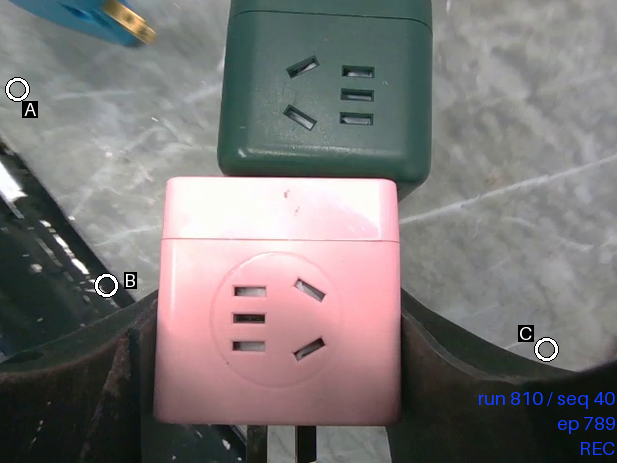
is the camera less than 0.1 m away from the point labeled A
nope
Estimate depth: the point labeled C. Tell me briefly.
Roughly 0.209 m from the viewpoint.
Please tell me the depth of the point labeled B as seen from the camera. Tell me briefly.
Close to 0.207 m.
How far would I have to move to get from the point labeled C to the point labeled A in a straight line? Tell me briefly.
I'd say 0.290 m.
